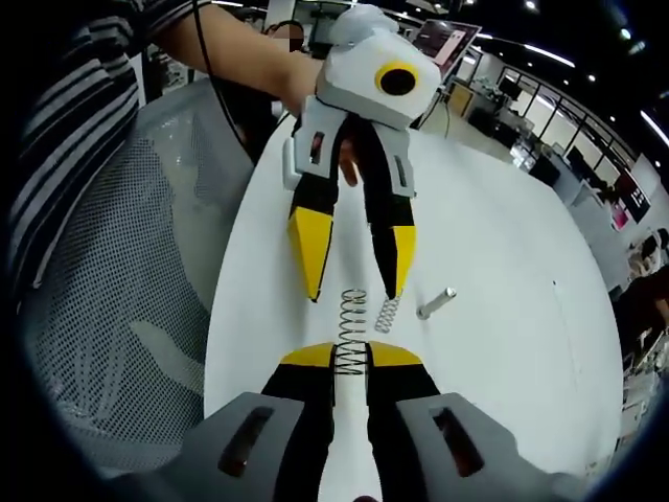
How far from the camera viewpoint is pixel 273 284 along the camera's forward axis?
8.53 inches

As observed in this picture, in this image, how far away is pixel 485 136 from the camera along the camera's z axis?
369.5cm

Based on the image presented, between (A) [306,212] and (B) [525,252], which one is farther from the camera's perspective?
(B) [525,252]

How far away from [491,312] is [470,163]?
1.453ft

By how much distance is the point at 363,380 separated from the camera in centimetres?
17.5

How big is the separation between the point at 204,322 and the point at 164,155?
19.1 centimetres

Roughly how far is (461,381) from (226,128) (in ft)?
1.43

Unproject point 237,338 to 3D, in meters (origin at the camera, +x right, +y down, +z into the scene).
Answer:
(-0.098, 0.084, 0.176)

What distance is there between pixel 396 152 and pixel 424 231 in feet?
0.59

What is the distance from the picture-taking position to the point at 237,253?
0.23m

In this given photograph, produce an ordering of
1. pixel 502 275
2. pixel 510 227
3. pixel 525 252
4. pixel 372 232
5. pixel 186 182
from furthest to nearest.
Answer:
pixel 510 227 > pixel 525 252 > pixel 502 275 > pixel 186 182 > pixel 372 232

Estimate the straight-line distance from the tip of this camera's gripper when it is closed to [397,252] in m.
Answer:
0.07

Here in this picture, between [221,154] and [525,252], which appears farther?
[525,252]

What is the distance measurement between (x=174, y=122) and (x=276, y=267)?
213 millimetres

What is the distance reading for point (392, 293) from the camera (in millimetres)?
137

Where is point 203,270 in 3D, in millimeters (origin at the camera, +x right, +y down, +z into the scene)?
(-161, 26, 218)

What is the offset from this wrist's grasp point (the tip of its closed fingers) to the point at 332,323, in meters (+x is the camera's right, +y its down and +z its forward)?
(-0.014, 0.011, 0.079)

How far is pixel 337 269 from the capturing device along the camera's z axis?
241 millimetres

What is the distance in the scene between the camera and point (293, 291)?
217 mm

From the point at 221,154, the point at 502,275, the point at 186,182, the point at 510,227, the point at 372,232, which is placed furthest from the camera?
the point at 510,227

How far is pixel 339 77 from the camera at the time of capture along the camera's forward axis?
0.344ft

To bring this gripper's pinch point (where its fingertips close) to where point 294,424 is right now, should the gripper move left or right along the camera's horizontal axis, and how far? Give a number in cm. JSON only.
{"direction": "left", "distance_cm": 1.7}

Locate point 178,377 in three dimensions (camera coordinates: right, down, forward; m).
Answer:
(-0.161, 0.126, 0.142)

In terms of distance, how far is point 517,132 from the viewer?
330.4cm

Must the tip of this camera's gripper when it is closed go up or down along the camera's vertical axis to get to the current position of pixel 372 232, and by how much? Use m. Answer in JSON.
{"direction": "up", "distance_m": 0.072}

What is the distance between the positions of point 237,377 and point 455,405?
0.18 meters

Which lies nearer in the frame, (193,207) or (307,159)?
(307,159)
